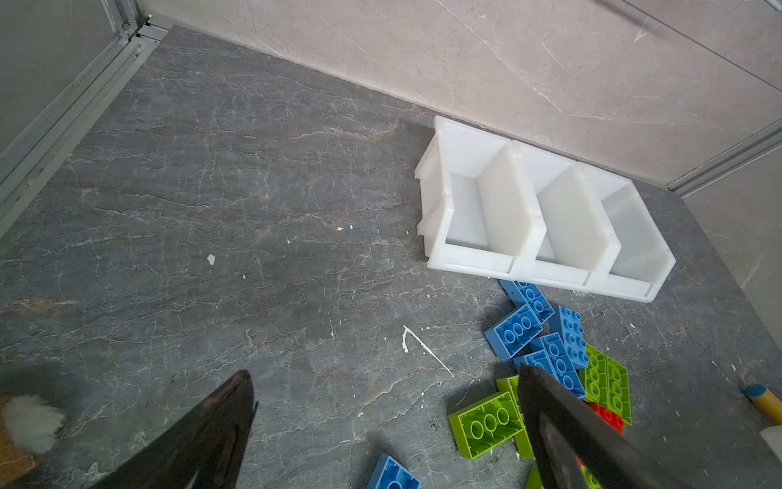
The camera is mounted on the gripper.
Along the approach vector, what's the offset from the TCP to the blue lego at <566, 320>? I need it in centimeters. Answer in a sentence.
Along the tool axis, the blue lego at <566, 320> sits beyond the tool tip by 19.9 cm.
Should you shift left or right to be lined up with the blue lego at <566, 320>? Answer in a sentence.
In this image, the blue lego at <566, 320> sits on the gripper's right.
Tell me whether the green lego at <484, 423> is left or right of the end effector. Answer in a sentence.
Compared with the jaws, the green lego at <484, 423> is off to the right.
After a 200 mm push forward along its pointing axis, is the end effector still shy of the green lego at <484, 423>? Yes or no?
No
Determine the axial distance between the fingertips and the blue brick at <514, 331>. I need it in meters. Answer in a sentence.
Looking down the gripper's axis, the fingertips are behind the blue brick at <514, 331> by 0.165 m.
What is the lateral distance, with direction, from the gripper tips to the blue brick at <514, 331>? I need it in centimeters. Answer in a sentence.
Centering the tool tip on the blue brick at <514, 331> calls for a sideways translation of 14.3 cm right.
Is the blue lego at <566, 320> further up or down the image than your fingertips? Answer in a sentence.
In the image, the blue lego at <566, 320> appears further up.
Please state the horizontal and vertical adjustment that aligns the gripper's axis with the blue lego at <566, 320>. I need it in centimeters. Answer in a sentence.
The in-plane displacement from the gripper axis to the blue lego at <566, 320> amounts to 22.6 cm right and 16.0 cm down.
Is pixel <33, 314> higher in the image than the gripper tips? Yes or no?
Yes.
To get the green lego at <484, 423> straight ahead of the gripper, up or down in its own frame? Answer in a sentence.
In gripper coordinates, pointing straight at the green lego at <484, 423> requires the gripper to move down.
